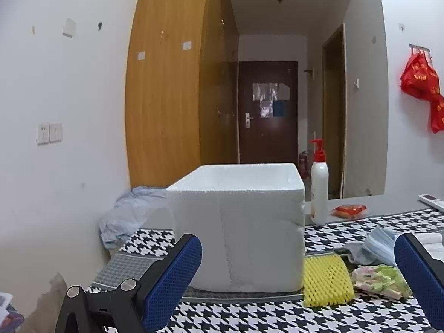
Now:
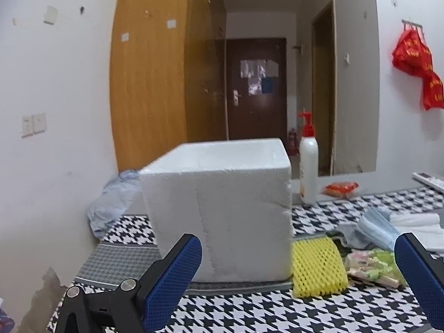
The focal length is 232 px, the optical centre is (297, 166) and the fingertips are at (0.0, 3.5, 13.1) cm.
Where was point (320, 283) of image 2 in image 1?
[329, 294]
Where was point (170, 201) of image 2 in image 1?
[195, 217]
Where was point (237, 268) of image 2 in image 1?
[253, 280]
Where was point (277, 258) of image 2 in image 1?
[290, 271]
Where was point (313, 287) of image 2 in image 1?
[322, 298]
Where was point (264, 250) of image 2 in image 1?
[278, 263]
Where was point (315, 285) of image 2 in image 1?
[324, 296]
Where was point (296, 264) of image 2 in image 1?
[307, 278]
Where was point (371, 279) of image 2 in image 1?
[375, 291]
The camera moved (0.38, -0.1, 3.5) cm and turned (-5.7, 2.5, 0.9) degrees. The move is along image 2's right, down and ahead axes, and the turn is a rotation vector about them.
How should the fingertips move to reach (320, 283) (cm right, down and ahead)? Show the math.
In image 1: (329, 294)
Lens distortion: too large to triangulate
Depth: about 26.1 cm
Right of the camera: about 2.8 cm
Down from the camera: about 14.4 cm
From the fingertips = (right, down, depth) - fingertips = (2.8, 14.4, 26.1) - (0.0, 3.5, 13.1) = (2.8, 10.9, 13.0) cm
If I closed now, would that point be between the fingertips? no
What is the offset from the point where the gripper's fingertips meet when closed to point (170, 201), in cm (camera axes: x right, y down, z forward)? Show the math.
In image 1: (195, 217)
Lens distortion: too large to triangulate
Depth: about 23.1 cm
Right of the camera: about -14.3 cm
Down from the camera: about 3.9 cm
From the fingertips = (right, down, depth) - fingertips = (-14.3, 3.9, 23.1) - (0.0, 3.5, 13.1) = (-14.3, 0.4, 10.0) cm
If I closed now, would that point be between the fingertips? no
